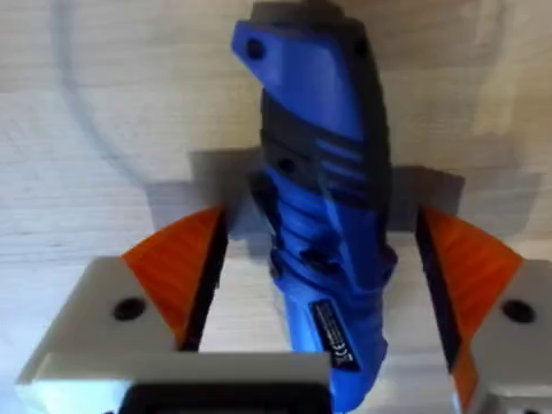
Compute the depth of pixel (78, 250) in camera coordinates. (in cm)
22.0 cm
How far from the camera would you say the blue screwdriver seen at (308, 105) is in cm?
13.5 cm
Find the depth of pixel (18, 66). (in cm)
17.0 cm
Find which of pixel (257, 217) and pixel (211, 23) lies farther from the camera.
pixel (257, 217)
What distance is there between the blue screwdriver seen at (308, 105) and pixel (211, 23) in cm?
5.4 cm
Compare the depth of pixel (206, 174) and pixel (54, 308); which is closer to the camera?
pixel (206, 174)
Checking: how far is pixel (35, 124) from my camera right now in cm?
18.3 cm
